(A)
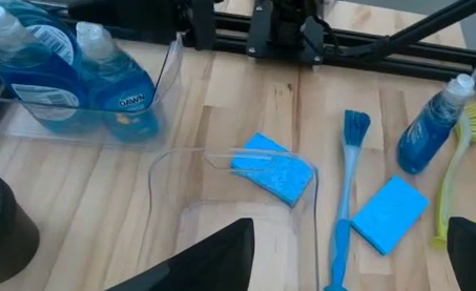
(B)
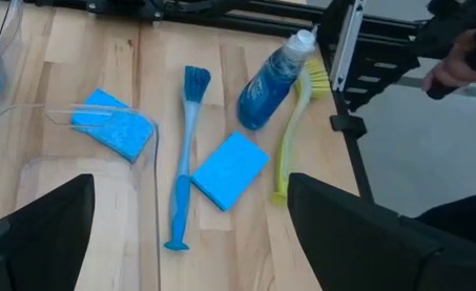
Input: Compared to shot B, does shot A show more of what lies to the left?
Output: yes
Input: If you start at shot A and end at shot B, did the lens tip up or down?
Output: down
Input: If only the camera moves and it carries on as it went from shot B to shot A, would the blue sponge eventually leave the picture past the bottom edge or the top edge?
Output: the bottom edge
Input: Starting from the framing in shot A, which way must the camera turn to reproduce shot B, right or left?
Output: right
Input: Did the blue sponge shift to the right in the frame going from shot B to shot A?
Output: yes
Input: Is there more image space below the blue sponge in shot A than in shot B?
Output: no
